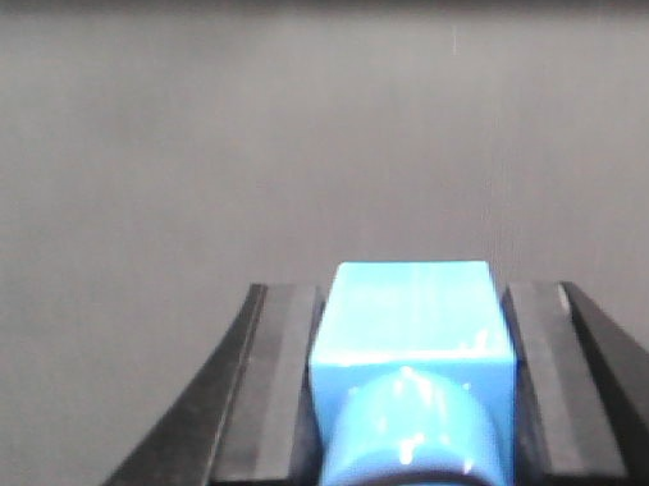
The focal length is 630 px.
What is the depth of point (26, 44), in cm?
89.8
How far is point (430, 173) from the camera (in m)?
0.59
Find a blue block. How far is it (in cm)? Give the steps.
Position in the image: (414, 344)
Edges: (310, 374), (515, 374)
Apparent size = 515 - 310 = 205 px
Physical size ~ 2.9 cm
Distance from the camera = focal length * physical size / apparent size = 630 * 2.9 / 205 = 8.9 cm
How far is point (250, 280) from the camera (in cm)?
47.9
